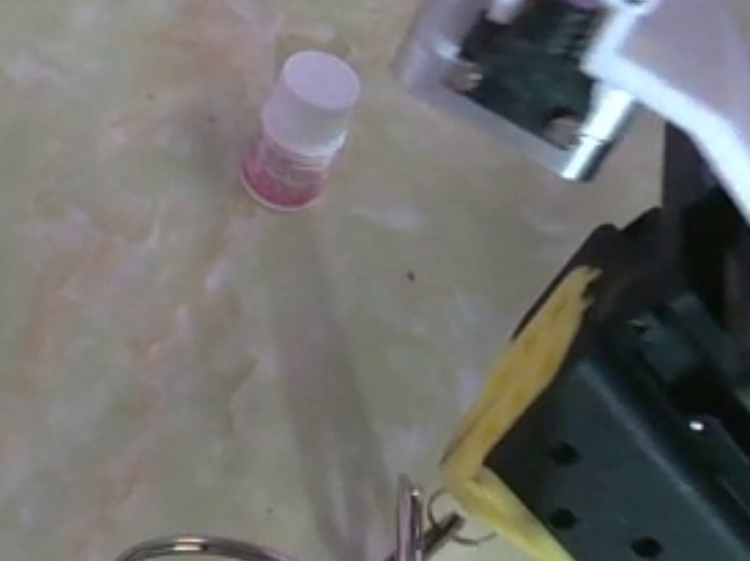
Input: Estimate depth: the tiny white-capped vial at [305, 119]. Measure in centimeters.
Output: 33.7
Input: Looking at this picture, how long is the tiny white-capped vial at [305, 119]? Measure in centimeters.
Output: 5.6
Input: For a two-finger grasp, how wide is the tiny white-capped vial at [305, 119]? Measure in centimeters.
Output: 2.8
